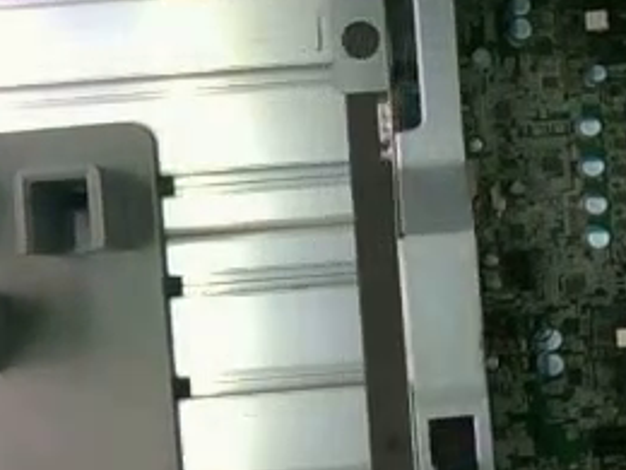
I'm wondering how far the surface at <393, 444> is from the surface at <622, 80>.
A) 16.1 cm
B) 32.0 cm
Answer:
A
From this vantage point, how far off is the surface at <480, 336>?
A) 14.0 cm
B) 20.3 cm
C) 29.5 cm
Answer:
B
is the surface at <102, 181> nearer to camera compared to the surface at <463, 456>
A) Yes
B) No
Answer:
B
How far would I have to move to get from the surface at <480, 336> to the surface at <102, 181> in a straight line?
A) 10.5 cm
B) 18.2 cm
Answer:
B
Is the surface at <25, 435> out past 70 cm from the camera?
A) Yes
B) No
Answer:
B
